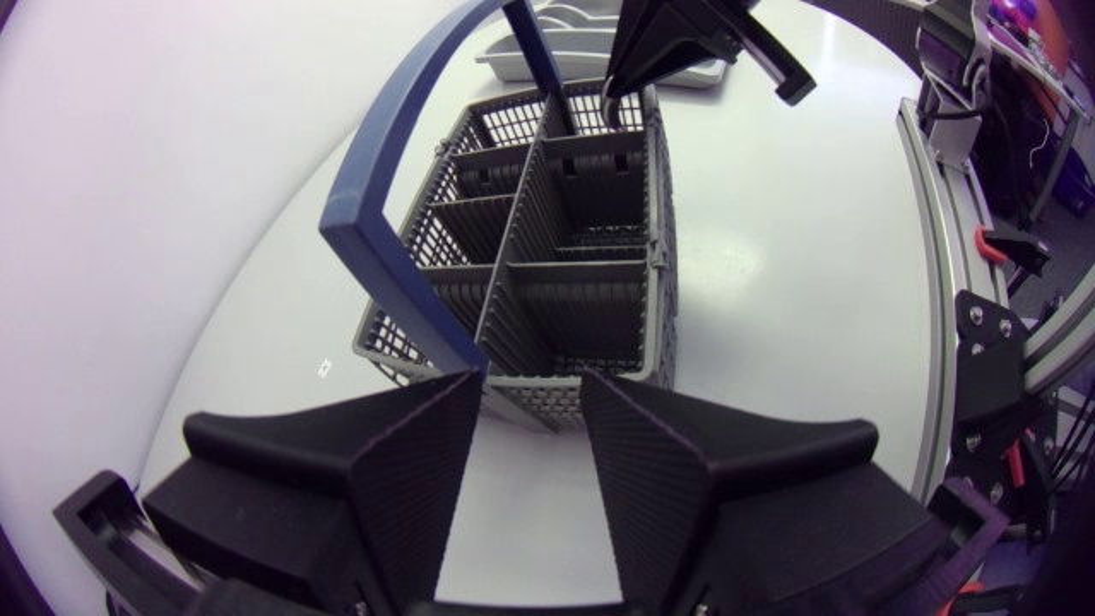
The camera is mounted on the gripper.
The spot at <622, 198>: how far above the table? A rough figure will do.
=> Roughly 7 centimeters.
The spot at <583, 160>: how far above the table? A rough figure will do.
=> Roughly 10 centimeters.
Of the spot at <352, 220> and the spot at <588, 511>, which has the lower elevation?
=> The spot at <588, 511>.
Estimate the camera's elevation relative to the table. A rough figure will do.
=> Roughly 26 centimeters.
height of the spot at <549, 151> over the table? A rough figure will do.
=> Roughly 11 centimeters.
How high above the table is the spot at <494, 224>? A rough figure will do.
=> Roughly 9 centimeters.
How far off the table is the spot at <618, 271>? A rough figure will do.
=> Roughly 11 centimeters.
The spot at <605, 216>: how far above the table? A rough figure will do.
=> Roughly 5 centimeters.
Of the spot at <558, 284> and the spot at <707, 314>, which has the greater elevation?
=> The spot at <558, 284>.
